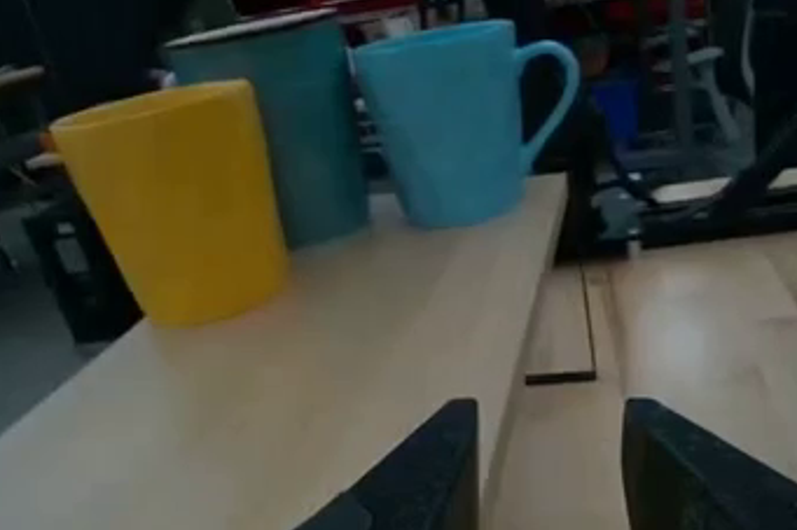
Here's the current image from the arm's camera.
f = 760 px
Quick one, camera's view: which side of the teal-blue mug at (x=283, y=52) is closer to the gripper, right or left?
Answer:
Right.
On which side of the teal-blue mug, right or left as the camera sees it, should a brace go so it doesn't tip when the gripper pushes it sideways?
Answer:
Left.
